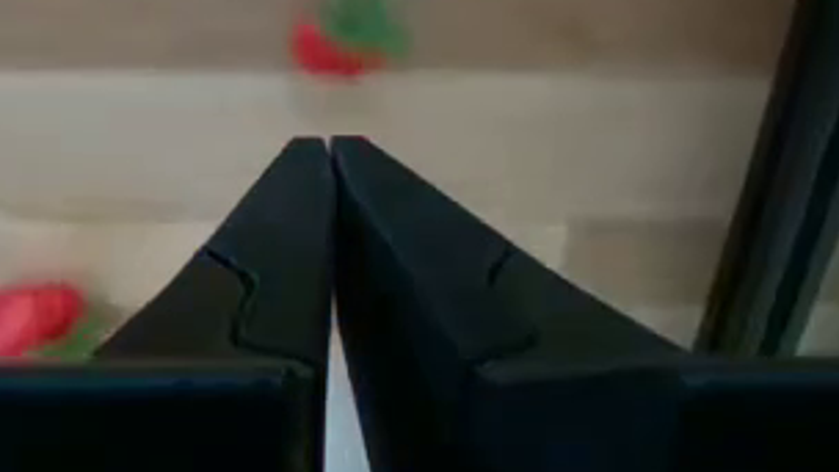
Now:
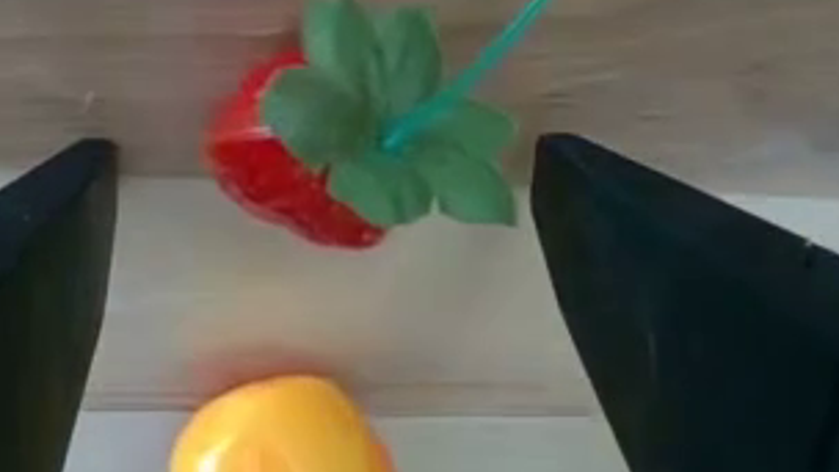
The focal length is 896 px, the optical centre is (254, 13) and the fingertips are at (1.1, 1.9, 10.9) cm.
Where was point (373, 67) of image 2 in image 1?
[356, 6]
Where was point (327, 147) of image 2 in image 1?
[338, 29]
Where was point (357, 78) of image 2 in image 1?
[348, 10]
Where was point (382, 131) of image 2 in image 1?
[362, 28]
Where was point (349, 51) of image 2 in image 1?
[345, 0]
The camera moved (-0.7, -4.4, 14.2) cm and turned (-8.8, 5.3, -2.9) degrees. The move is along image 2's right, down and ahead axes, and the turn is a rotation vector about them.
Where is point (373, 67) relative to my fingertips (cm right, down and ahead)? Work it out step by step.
Match in image 1: (356, 6)
Lens distortion: small
Without the rotation = (356, 6) rotated by (8.8, -5.3, 2.9) degrees = (277, -129)
Disparity in y = -129 - 67 = -196 px
Pixels from centre = -129 - 13 = -142 px
Depth = (focal length × move down - pixels from centre × move ahead) / disparity = (896 × (-4.4) - (-142) × 14.2) / (-196) = (-3942.4 - (-2016.4)) / (-196) = -1926 / (-196) = 9.8 cm
Right of the camera = (x - centre x) × depth / focal length = (373 - 254) × 9.8 / 896 = 1.3 cm
Down from the camera = (y - centre y) × depth / focal length = (67 - 13) × 9.8 / 896 = 0.6 cm
Offset = (right, down, depth) - fingertips = (1.3, 0.6, 9.8) - (1.1, 1.9, 10.9) = (0.2, -1.3, -1.1) cm
Is that point where the fingertips would close? maybe
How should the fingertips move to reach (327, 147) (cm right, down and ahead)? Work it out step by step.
Match in image 1: (338, 29)
Lens distortion: small
Without the rotation = (338, 29) rotated by (8.8, -5.3, 2.9) degrees = (258, -107)
Disparity in y = -107 - 147 = -254 px
Pixels from centre = -107 - 13 = -120 px
Depth = (focal length × move down - pixels from centre × move ahead) / disparity = (896 × (-4.4) - (-120) × 14.2) / (-254) = (-3942.4 - (-1704)) / (-254) = -2238.4 / (-254) = 8.8 cm
Right of the camera = (x - centre x) × depth / focal length = (327 - 254) × 8.8 / 896 = 0.7 cm
Down from the camera = (y - centre y) × depth / focal length = (147 - 13) × 8.8 / 896 = 1.3 cm
Offset = (right, down, depth) - fingertips = (0.7, 1.3, 8.8) - (1.1, 1.9, 10.9) = (-0.4, -0.6, -2.1) cm
Is that point where the fingertips would close? maybe
